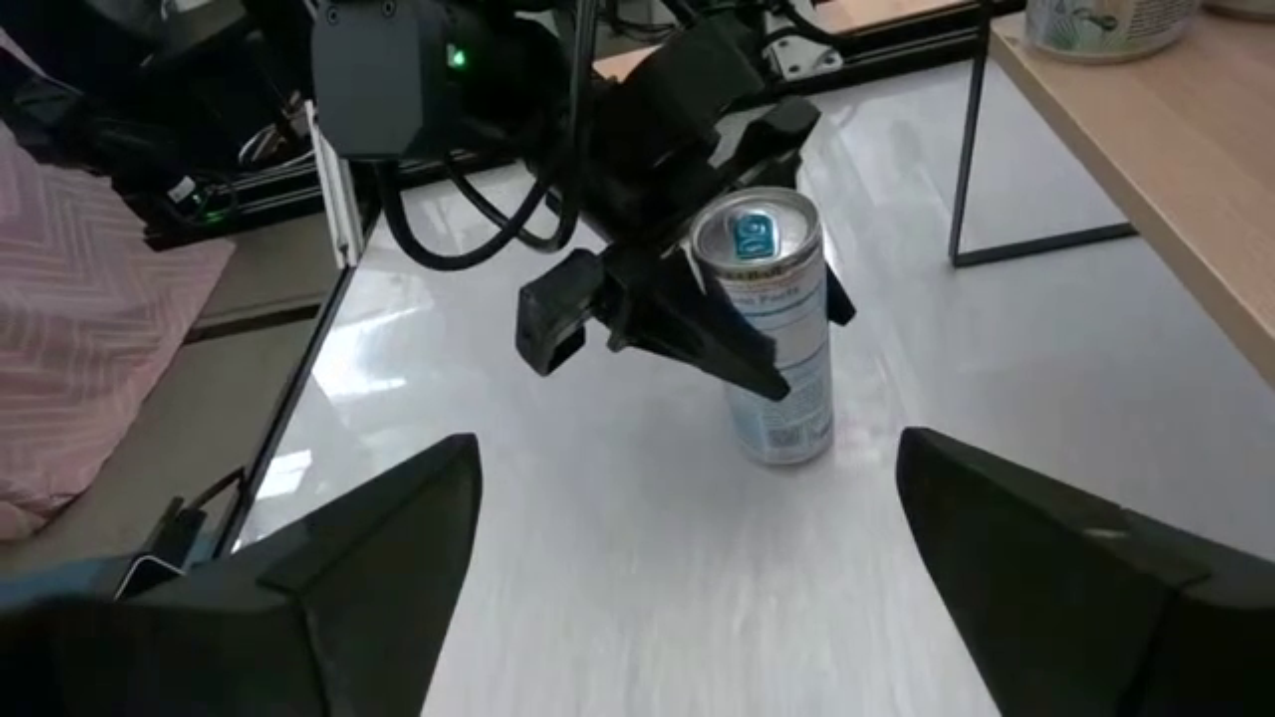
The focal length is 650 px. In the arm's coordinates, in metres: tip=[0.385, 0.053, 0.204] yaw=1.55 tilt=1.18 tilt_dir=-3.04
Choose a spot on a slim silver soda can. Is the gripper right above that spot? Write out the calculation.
Slim silver soda can: pixel (767, 329)
Spot straight below the gripper: below the image
Offset right in the image ~ 0.019 m
Offset up in the image ~ 0.129 m
Image right, in the arm's axes = (cos(yaw), sin(yaw)) = (cos(1.55), sin(1.55)) = (0.021, 1.000)
Image up, in the arm's axes = (-sin(yaw), cos(yaw)) = (-1.000, 0.021)
Move = offset right * image right + offset up * image up = 0.019 * (0.021, 1.000) + 0.129 * (-1.000, 0.021) = (-0.129, 0.022) m
Goal = tip + move = (0.385, 0.053) + (-0.129, 0.022) = (0.256, 0.075) m
Distance to move = sqrt((-0.129)**2 + 0.022**2) = 0.131 m
Lined up (within 0.02 m)? 0.131 >= 0.02, so no
